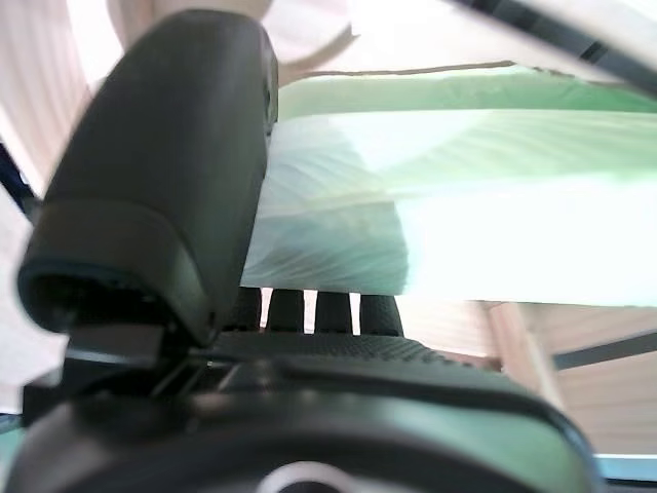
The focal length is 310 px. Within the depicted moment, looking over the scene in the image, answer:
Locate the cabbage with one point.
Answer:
[462,205]

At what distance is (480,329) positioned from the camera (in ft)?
0.991

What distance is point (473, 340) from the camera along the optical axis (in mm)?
301
